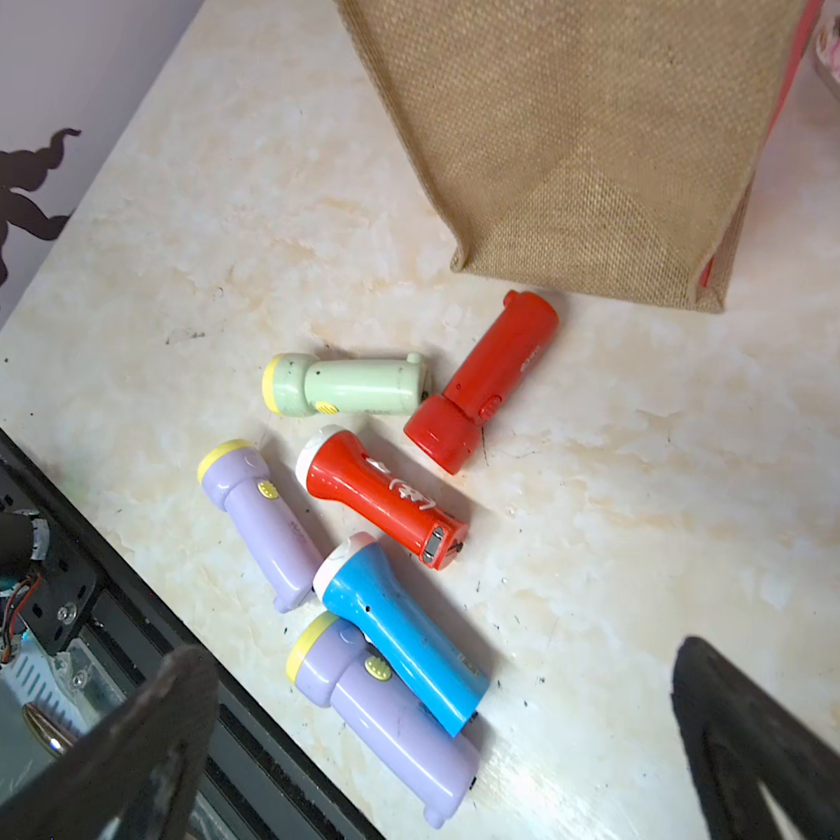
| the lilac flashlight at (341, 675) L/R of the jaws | left |
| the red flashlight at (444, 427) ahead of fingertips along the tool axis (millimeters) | 196 |
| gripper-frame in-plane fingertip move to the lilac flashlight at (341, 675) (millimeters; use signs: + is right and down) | -61, 169 |
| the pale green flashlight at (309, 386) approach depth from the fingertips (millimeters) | 246 |
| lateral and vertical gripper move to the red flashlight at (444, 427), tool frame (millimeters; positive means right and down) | -2, 56 |
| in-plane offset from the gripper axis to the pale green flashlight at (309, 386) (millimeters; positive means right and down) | -99, 53 |
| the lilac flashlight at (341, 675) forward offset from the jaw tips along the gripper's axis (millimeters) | 119 |
